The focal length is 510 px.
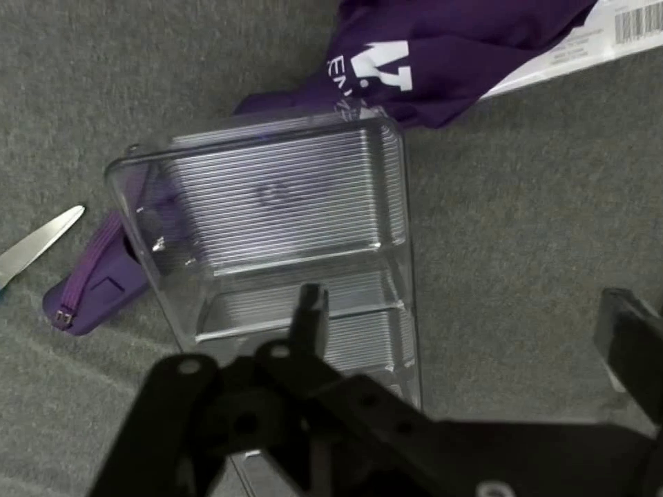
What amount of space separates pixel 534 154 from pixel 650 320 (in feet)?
0.744

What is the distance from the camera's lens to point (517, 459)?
8.2 centimetres

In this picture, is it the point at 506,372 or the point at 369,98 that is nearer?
the point at 369,98

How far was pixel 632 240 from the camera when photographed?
14.25 inches

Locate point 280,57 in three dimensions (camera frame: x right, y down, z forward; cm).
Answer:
(-3.0, -11.4, 30.6)

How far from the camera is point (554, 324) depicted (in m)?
0.391

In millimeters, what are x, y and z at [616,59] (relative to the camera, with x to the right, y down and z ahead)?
(181, -121, 308)

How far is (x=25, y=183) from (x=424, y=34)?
0.863 ft

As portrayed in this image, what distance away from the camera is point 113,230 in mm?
332

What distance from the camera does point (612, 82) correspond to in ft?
1.033

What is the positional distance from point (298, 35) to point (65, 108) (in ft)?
0.478

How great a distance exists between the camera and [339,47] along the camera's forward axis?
0.868 feet

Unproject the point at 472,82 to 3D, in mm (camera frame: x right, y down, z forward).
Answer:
(72, -85, 253)

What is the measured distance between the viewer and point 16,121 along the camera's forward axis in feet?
1.050

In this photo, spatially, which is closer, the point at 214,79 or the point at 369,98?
the point at 369,98

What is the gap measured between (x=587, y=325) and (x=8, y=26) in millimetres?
437

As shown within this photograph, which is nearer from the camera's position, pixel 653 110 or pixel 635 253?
pixel 653 110

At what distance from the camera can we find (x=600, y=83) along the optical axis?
1.033 feet

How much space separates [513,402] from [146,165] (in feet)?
1.159

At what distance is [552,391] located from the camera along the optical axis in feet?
1.382

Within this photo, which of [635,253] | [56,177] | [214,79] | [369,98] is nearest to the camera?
[369,98]

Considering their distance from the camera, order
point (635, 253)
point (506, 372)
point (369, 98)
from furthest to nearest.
point (506, 372) → point (635, 253) → point (369, 98)

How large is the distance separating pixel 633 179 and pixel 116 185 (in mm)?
327
